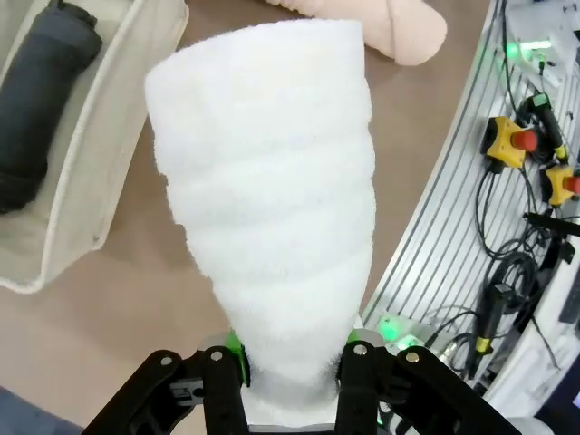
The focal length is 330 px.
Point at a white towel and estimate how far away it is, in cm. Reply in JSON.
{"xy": [260, 108], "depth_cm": 7.6}
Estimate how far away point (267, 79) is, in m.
0.073
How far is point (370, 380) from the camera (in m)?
0.092
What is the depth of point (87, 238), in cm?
26.0
